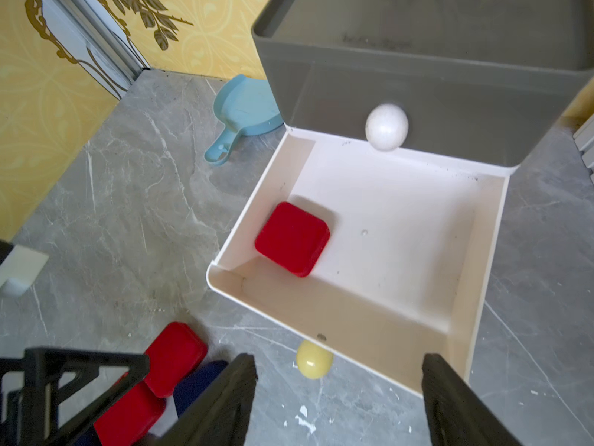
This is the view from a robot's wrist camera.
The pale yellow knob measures 3 centimetres across.
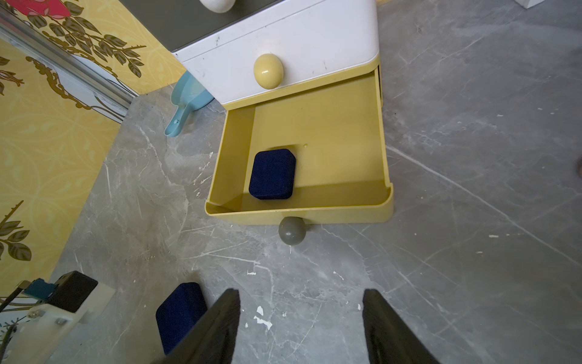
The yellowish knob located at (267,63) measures 3 centimetres across.
